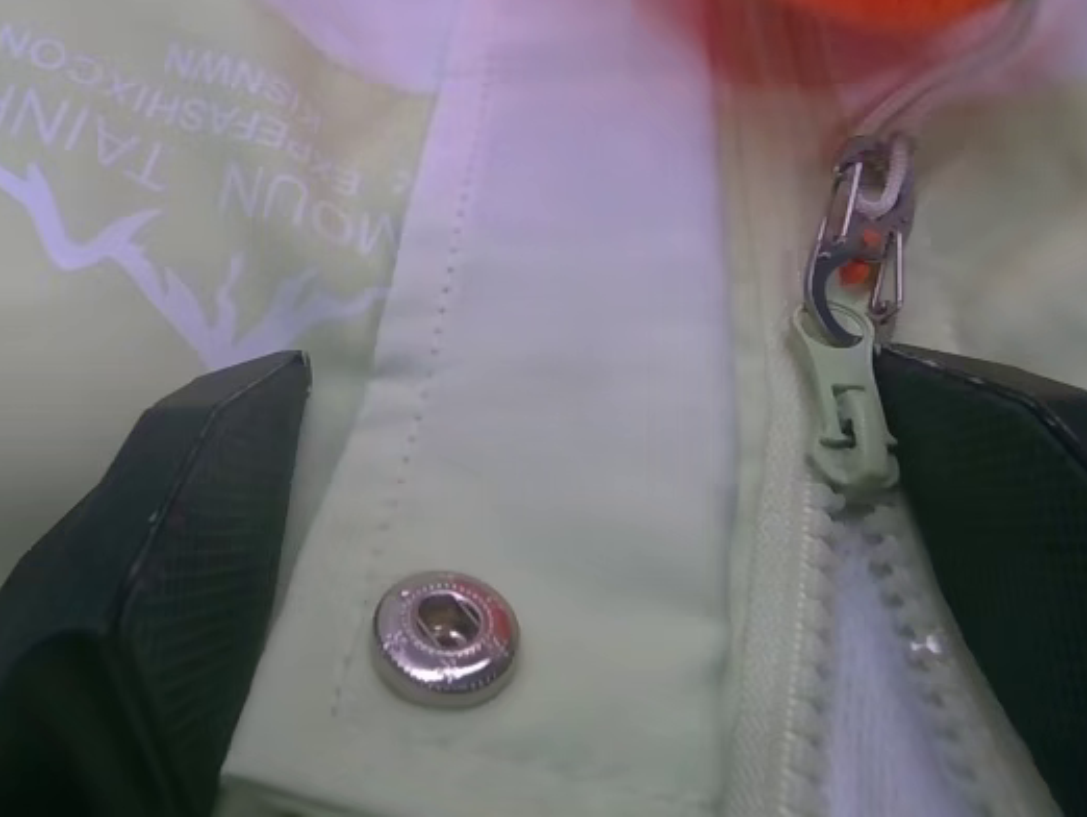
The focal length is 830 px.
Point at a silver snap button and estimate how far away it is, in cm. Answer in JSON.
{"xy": [444, 630], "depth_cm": 8.2}
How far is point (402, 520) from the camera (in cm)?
9.2
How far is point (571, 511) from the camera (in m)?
0.09
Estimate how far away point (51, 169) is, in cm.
10.0
